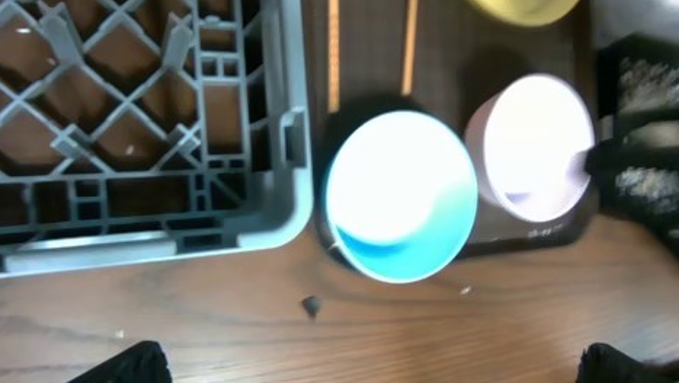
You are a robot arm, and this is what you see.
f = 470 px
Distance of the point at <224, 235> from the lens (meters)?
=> 0.249 m.
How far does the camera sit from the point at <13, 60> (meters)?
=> 0.281 m.
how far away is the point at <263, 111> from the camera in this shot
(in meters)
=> 0.323 m.
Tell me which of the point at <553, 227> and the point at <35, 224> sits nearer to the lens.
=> The point at <35, 224>.
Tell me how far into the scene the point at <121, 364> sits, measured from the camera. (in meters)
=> 0.085 m.
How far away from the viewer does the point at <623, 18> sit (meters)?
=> 0.470 m.
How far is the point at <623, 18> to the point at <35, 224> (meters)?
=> 0.539 m.
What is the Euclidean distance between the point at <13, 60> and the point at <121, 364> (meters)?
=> 0.266 m.
